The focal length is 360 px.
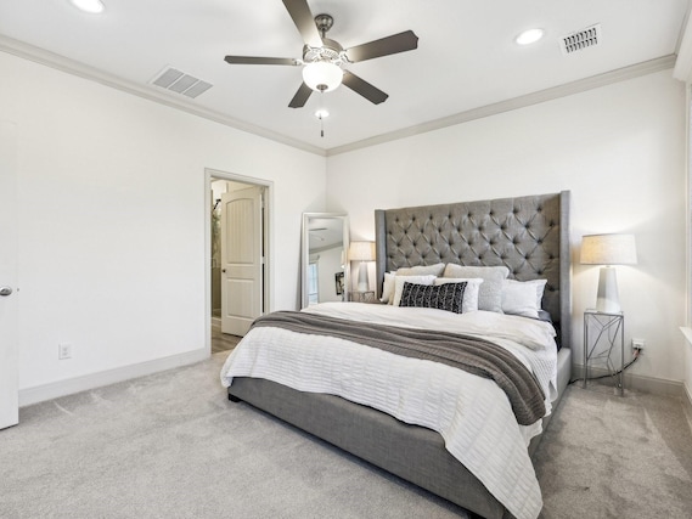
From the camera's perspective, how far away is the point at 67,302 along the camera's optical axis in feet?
9.14

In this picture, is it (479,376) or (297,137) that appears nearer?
(479,376)

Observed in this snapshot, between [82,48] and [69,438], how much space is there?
2.75 meters

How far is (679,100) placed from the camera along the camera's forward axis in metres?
2.91

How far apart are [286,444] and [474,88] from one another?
334 centimetres

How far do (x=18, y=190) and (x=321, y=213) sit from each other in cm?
321

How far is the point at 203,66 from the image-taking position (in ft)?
9.51

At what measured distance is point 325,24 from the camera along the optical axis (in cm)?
235

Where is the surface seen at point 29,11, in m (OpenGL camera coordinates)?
(-2.03, 1.59, -2.21)

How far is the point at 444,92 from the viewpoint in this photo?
3.46 m

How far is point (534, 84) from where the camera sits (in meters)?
3.31

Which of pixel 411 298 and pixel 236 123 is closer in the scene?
pixel 411 298

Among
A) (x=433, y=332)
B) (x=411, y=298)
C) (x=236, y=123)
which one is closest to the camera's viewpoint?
(x=433, y=332)

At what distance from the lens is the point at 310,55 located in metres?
2.27

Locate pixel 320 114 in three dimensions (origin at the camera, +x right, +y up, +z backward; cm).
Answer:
(-29, 158, -390)

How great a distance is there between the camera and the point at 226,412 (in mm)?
2513

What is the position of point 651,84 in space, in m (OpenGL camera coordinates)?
(2.46, 1.41, -3.00)

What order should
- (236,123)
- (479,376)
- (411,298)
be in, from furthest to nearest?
(236,123)
(411,298)
(479,376)

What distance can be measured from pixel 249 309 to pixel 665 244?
14.0 feet

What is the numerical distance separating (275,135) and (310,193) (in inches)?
36.9

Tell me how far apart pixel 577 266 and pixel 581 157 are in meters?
0.97

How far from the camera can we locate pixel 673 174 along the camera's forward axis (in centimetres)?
291
